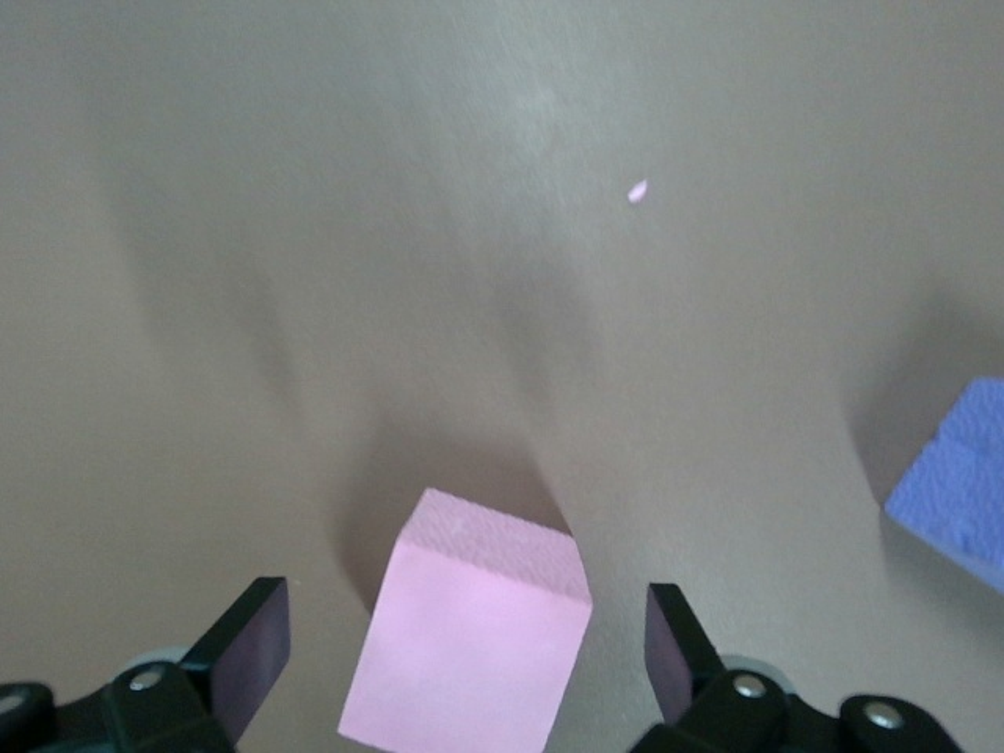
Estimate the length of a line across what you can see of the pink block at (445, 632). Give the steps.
True size ≈ 5.9 cm
Endpoints: (375, 609), (570, 674)
Apparent size = sqrt((570 - 375)^2 + (674 - 609)^2) = 206 px
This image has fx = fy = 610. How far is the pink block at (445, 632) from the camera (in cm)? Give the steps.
Depth = focal length * true size / apparent size = 610 * 5.9 / 206 = 17.5 cm
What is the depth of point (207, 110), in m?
0.220
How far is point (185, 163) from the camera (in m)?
0.222
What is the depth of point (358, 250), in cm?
22.3
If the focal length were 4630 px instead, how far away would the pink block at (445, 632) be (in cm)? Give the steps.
Depth = focal length * true size / apparent size = 4630 * 5.9 / 206 = 132.6 cm
